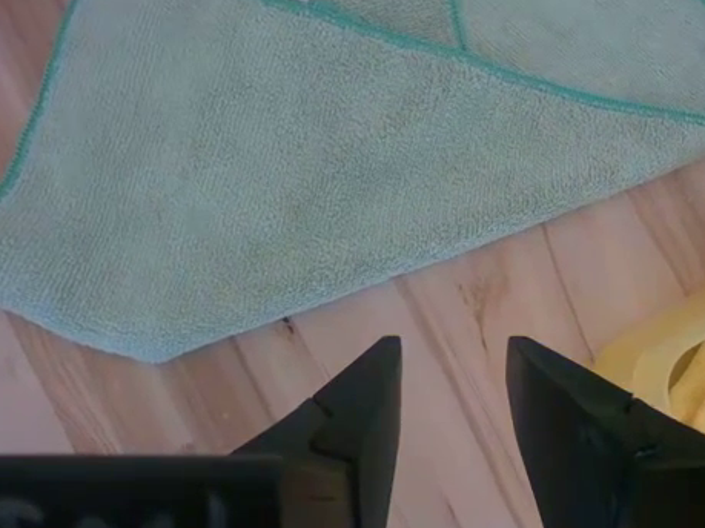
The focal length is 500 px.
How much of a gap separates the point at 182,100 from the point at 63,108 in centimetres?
4.9

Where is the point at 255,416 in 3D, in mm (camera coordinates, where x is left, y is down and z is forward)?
(42, 69, 228)

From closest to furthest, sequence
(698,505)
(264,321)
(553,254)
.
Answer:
(698,505), (264,321), (553,254)

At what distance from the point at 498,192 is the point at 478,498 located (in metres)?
0.15

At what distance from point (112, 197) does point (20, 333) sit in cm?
6.9

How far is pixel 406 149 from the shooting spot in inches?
9.09

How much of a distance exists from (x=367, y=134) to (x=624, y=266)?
145 mm

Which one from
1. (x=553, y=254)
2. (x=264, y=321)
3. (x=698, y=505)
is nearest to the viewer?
(x=698, y=505)

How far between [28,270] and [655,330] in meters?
0.27

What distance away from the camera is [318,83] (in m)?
0.23

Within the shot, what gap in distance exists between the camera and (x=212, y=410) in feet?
0.75

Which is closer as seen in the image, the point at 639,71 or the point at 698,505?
the point at 698,505

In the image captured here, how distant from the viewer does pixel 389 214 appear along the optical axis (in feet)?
0.74

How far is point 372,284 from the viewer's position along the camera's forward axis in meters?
0.23

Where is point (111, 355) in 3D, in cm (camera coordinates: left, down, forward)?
(10.3, 4.0, 22.6)

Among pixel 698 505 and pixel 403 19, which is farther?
pixel 403 19

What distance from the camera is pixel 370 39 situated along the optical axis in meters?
0.23

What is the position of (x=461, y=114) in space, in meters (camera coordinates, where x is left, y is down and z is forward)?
(-0.053, -0.071, 0.234)

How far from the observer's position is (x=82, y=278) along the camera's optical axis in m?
0.21

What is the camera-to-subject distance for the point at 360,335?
23.2cm

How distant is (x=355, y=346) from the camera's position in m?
0.23

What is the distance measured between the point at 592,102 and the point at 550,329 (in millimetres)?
116
